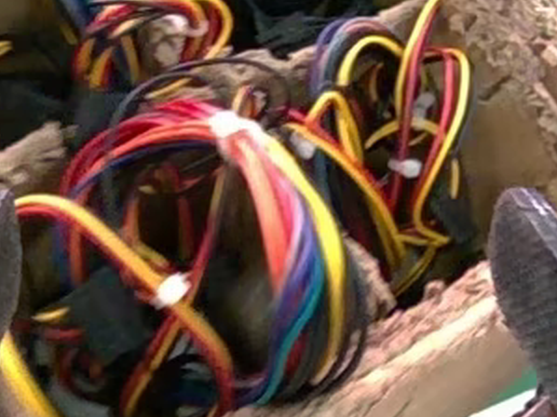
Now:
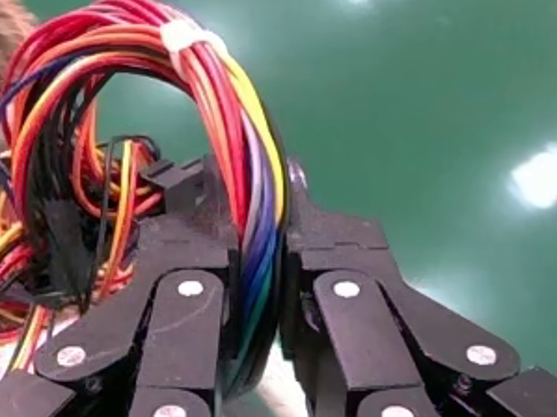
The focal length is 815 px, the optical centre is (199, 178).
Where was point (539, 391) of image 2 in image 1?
on the gripper
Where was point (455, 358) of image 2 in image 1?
on the gripper
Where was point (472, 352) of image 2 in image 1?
on the gripper
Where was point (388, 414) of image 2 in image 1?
on the gripper
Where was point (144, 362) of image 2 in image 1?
on the gripper
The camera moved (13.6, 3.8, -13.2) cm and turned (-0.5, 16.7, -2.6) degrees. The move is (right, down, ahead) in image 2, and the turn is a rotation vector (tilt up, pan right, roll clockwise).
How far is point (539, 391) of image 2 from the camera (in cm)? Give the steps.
In image 1: it moves with the camera, so can't triangulate
Depth by eye: about 9.4 cm
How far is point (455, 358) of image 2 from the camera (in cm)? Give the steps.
In image 1: it moves with the camera, so can't triangulate
Depth by eye: about 10.1 cm
